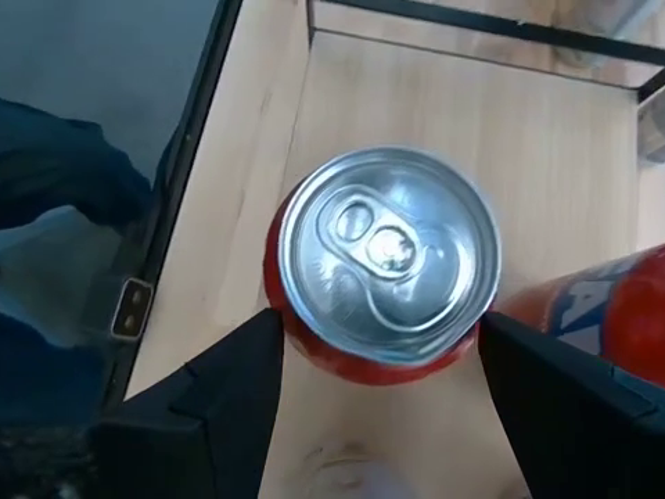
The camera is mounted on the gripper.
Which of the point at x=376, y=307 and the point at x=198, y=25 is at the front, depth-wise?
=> the point at x=376, y=307
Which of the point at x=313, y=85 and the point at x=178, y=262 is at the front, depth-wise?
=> the point at x=313, y=85
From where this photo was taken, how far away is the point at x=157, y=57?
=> approximately 4.5 feet
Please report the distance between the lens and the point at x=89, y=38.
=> approximately 4.6 feet
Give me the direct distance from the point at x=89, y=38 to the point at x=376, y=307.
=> approximately 5.3 feet
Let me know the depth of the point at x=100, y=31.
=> approximately 4.6 feet
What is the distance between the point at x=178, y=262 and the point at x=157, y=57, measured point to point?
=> approximately 4.0 feet
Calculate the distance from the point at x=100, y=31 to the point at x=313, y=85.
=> approximately 4.8 feet
